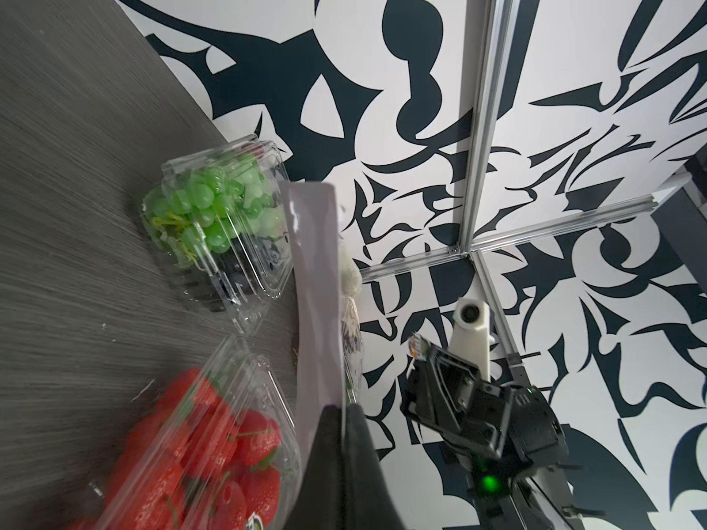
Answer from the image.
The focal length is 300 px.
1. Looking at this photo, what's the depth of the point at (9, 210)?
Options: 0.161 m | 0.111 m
0.161 m
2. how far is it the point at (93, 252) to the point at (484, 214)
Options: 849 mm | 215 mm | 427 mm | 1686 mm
849 mm
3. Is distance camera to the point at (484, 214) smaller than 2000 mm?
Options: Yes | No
Yes
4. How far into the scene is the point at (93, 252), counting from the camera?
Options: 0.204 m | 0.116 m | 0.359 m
0.204 m
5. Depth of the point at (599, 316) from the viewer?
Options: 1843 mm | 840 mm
840 mm
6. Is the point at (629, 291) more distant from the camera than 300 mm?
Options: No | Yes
Yes
